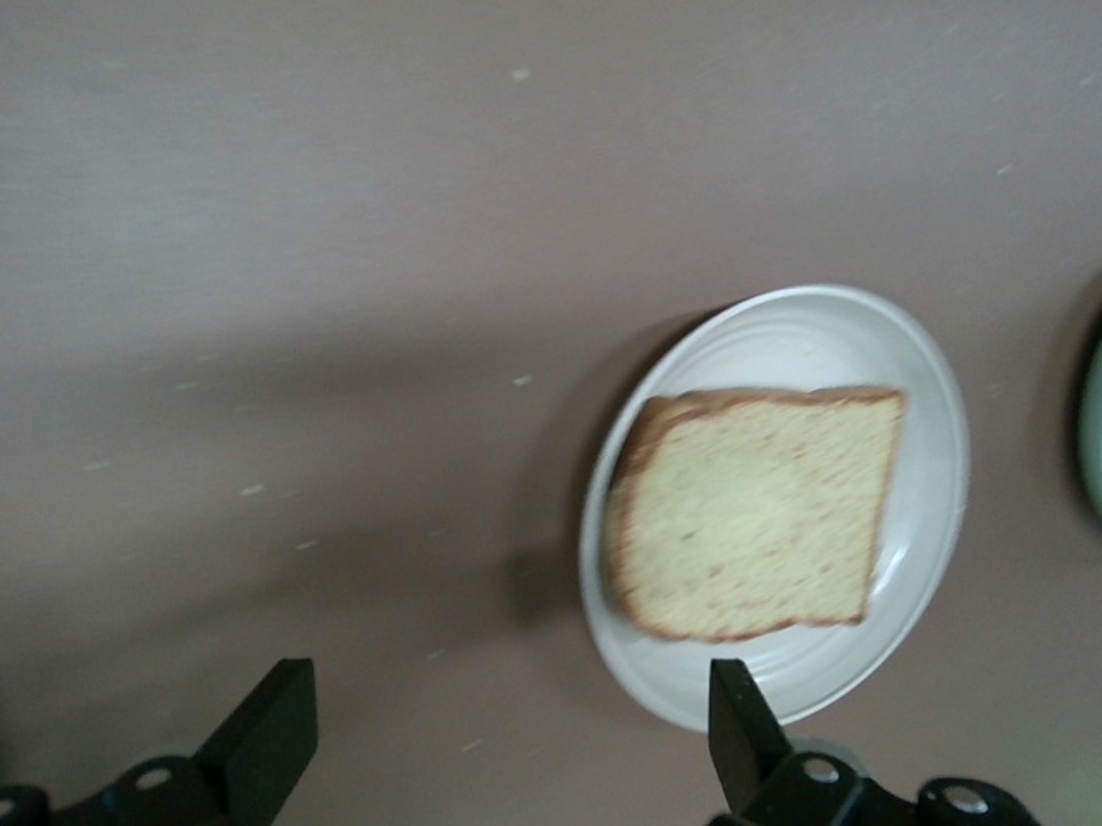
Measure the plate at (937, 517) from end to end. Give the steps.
Physical size ≈ 20.7 cm
Edge pixels: (657, 716), (888, 301)
Size in the image = √((888 - 657)² + (716 - 301)²) = 475 px
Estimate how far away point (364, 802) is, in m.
0.269
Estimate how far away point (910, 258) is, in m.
0.321
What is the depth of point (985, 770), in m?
0.422
